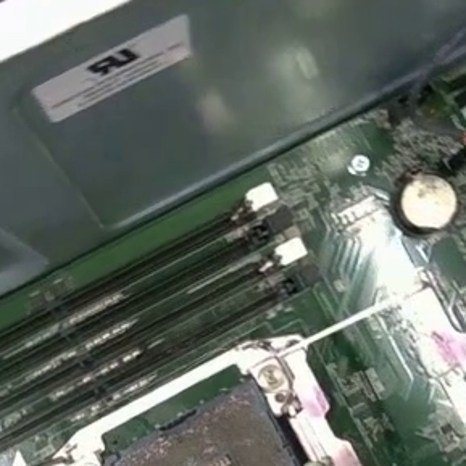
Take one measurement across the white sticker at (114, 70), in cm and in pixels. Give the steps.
Real size ≈ 3.0 cm
Edges: (42, 107), (189, 33)
Size in the image = √((189 - 42)² + (107 - 33)²) = 165 px
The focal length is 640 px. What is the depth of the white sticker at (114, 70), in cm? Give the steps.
Depth = focal length × real size / size in the image = 640 × 3.0 / 165 = 11.6 cm
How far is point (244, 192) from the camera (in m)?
0.227
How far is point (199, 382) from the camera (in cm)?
22.3
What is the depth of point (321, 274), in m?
0.228
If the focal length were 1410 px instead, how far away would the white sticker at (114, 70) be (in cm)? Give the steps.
Depth = focal length × real size / size in the image = 1410 × 3.0 / 165 = 25.6 cm
